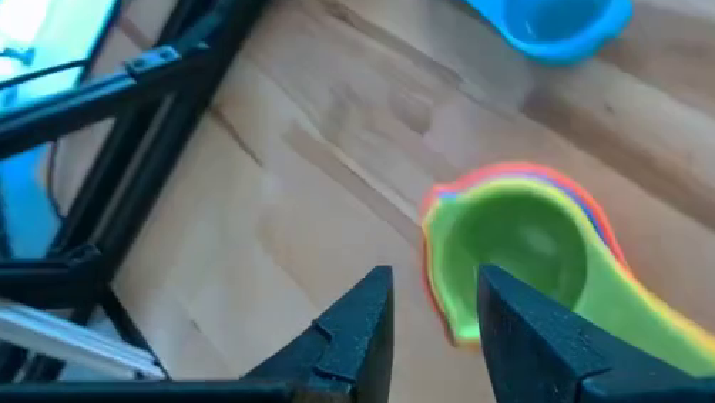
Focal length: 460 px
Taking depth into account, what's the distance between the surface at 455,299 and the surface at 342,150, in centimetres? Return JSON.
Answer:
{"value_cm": 15.0}
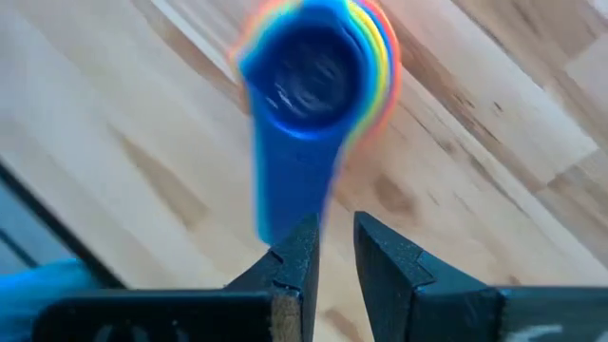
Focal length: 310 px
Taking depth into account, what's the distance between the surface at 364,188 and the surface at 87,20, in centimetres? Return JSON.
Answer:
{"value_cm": 25.5}
